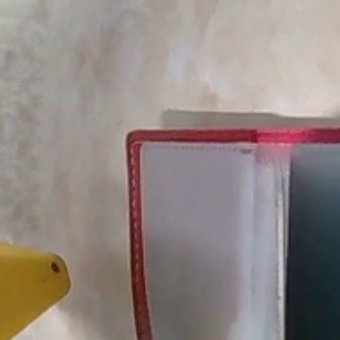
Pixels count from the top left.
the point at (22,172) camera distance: 356 millimeters
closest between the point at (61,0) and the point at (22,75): The point at (61,0)
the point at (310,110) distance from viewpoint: 141 millimeters
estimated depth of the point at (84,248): 267 millimeters
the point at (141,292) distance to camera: 194 millimeters
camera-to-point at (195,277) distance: 166 millimeters
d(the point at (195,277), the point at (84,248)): 108 millimeters
